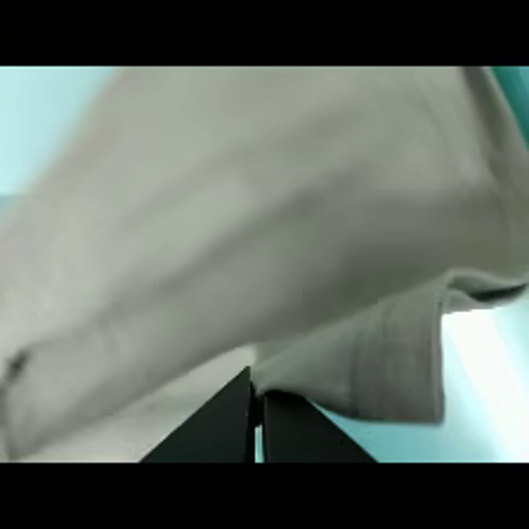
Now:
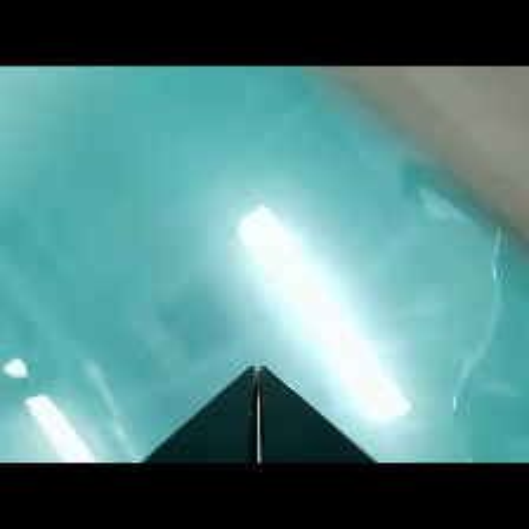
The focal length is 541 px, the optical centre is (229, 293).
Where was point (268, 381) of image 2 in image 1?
on the gripper
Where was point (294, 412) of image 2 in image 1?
on the gripper
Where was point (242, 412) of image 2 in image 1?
on the gripper
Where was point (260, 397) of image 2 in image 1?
on the gripper
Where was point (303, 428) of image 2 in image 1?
on the gripper
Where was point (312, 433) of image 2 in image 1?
on the gripper
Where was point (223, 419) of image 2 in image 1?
on the gripper
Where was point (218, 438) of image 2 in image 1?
on the gripper
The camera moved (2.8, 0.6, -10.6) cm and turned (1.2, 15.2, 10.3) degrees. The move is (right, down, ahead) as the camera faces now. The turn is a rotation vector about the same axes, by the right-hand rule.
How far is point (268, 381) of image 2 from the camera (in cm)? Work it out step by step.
Match in image 1: it moves with the camera, so can't triangulate
Depth by eye ~ 15.1 cm
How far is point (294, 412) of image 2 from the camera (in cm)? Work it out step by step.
Match in image 1: it moves with the camera, so can't triangulate
Depth by eye ~ 12.8 cm
